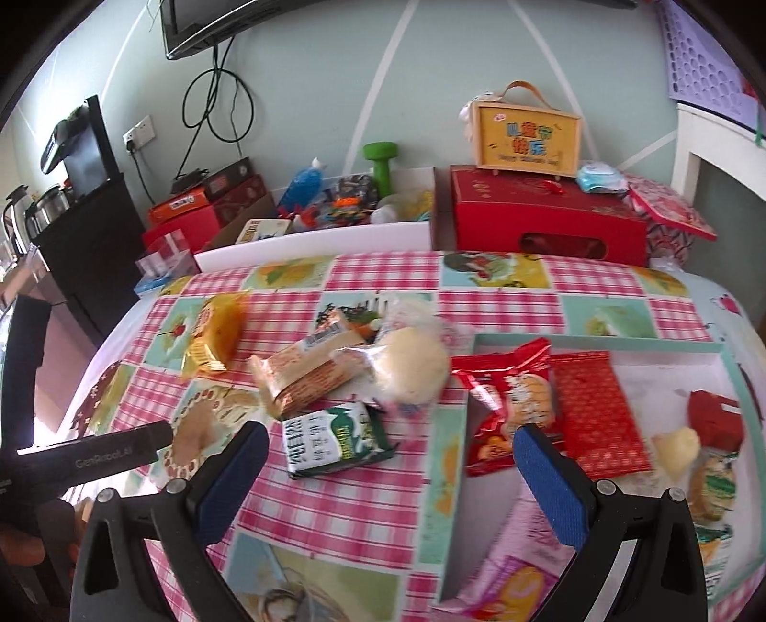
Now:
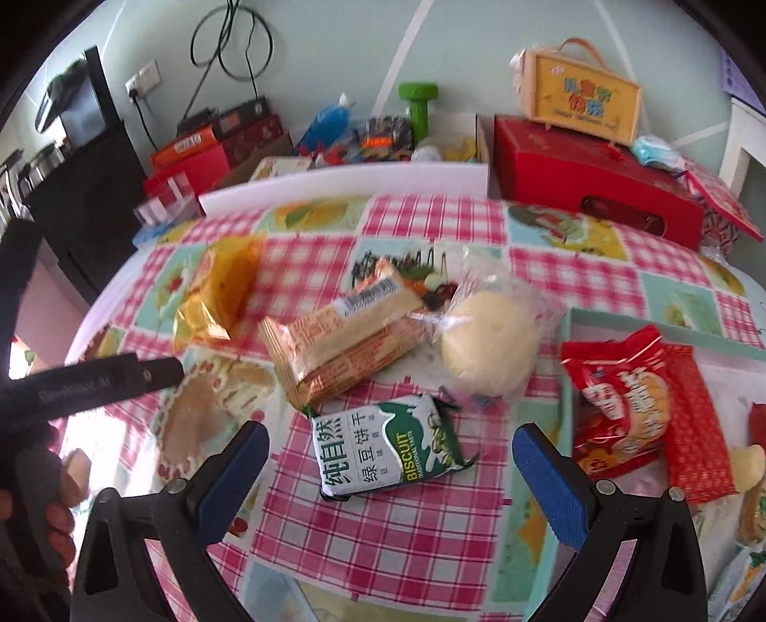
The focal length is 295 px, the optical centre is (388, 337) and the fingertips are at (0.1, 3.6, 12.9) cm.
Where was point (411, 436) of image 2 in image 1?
[347, 428]
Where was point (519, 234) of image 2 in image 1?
[449, 279]
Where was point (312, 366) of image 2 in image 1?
[283, 386]
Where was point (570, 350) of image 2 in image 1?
[460, 363]
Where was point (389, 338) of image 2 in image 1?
[337, 366]
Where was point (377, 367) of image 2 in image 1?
[330, 387]
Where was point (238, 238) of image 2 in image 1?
[230, 293]
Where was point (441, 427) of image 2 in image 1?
[369, 423]
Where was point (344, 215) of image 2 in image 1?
[312, 273]
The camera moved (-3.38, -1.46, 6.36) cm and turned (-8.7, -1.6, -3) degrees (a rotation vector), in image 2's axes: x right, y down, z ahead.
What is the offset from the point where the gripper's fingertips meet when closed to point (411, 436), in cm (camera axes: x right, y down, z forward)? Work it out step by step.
In image 1: (347, 428)
Lens distortion: small
With the camera's turn undone = (347, 428) rotated by (8.7, 1.6, 3) degrees = (353, 379)
Parallax in x = 353 - 411 = -58 px
Pixels from centre = 353 - 388 = -35 px
Depth = (focal length · move right - pixels from centre · move ahead) / parallax = (295 · (-3.38) - (-35) · 6.36) / (-58) = (-997.1 - (-222.6)) / (-58) = -774.5 / (-58) = 13.4 cm
Right of the camera ≈ 1.1 cm
Down from the camera ≈ 4.6 cm
From the fingertips = (right, down, depth) - fingertips = (1.1, 4.6, 13.4) - (0.1, 3.6, 12.9) = (1.0, 1.0, 0.5) cm
Between the fingers? maybe
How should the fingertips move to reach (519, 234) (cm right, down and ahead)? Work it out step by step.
In image 1: (449, 279)
Lens distortion: too large to triangulate
Depth by eye ≈ 21.9 cm
Right of the camera ≈ 11.0 cm
Down from the camera ≈ -8.6 cm
From the fingertips = (right, down, depth) - fingertips = (11.0, -8.6, 21.9) - (0.1, 3.6, 12.9) = (10.9, -12.2, 9.0) cm
Between the fingers? no
